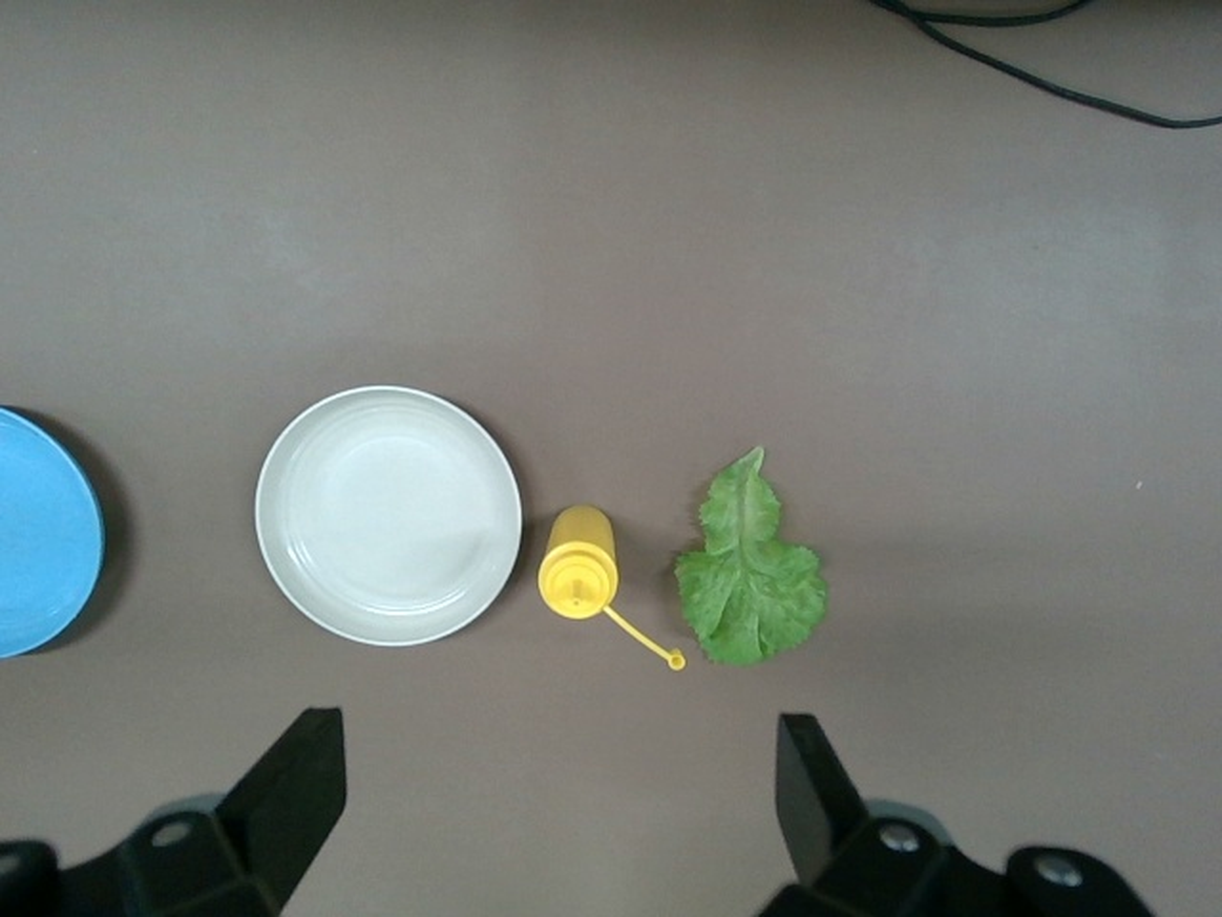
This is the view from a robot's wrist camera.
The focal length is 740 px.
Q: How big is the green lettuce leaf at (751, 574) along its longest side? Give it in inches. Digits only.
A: 5.5
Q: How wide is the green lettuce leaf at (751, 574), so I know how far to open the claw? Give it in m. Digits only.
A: 0.094
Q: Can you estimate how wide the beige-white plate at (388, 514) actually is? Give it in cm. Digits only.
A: 19.9
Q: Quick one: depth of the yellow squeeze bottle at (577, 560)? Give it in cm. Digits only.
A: 43.7
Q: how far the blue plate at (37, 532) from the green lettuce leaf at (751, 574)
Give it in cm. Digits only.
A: 54.7
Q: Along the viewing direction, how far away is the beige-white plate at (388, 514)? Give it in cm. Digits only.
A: 56.9
